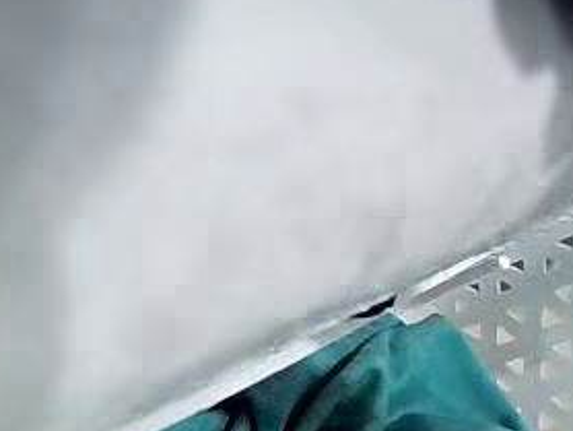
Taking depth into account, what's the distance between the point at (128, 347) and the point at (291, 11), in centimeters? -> 4.8 cm
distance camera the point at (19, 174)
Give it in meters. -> 0.068 m
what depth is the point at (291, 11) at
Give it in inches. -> 3.1 in
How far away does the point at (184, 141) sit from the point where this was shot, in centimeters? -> 7.7 cm
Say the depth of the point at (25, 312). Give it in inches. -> 2.9 in
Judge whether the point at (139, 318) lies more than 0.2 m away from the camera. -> no
